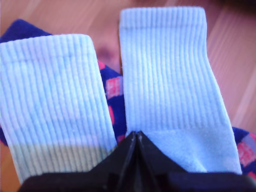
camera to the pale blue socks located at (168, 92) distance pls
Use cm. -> 13.5 centimeters
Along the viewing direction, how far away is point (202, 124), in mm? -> 131 millimeters
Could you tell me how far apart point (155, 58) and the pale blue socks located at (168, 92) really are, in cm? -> 2.9 centimeters
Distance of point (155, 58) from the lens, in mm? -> 140 millimeters
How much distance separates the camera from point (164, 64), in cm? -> 14.0 centimeters
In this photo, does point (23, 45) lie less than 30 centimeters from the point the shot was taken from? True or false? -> true
